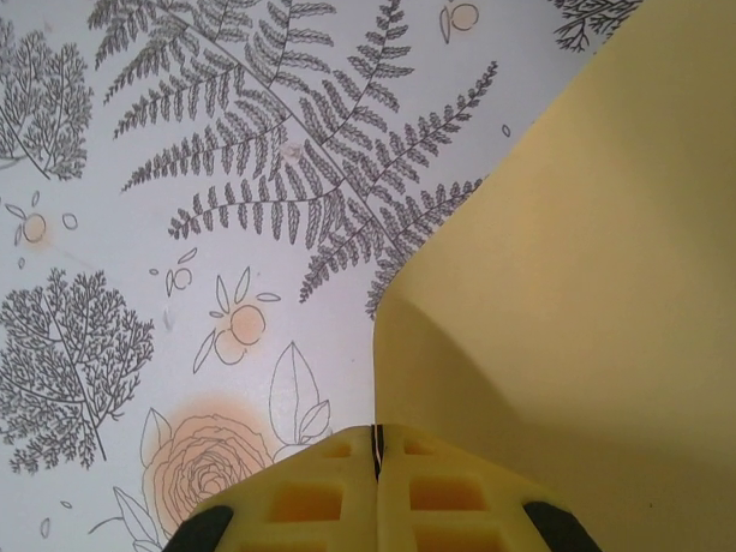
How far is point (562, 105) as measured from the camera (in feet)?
0.367

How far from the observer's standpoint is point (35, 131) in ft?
0.501

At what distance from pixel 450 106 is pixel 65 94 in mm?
125

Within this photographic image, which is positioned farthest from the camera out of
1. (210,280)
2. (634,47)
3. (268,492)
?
(210,280)

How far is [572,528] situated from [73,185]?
159 mm

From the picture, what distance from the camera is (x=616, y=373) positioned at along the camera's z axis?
80 millimetres

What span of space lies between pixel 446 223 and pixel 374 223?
0.019 metres

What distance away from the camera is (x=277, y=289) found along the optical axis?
126 mm

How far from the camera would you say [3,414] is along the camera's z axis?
0.472 feet

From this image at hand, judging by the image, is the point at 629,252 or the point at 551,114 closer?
the point at 629,252

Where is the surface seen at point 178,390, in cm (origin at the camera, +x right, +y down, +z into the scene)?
(-5.3, 3.2, 13.0)

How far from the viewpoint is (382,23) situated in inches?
5.00

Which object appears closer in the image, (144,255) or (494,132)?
(494,132)

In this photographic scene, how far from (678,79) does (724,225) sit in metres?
0.029

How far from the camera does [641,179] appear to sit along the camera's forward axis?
0.080m

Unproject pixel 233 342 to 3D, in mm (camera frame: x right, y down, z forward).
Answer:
(-37, 18, 128)

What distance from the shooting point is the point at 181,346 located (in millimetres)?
132

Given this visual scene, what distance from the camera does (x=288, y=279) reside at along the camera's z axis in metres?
0.126

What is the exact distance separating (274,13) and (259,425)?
0.117 meters

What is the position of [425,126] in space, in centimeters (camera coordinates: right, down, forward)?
(1.5, -3.9, 12.1)

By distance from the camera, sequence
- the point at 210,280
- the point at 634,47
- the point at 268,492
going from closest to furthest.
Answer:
the point at 268,492, the point at 634,47, the point at 210,280

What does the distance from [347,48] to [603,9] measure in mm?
66

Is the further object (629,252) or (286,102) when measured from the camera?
(286,102)
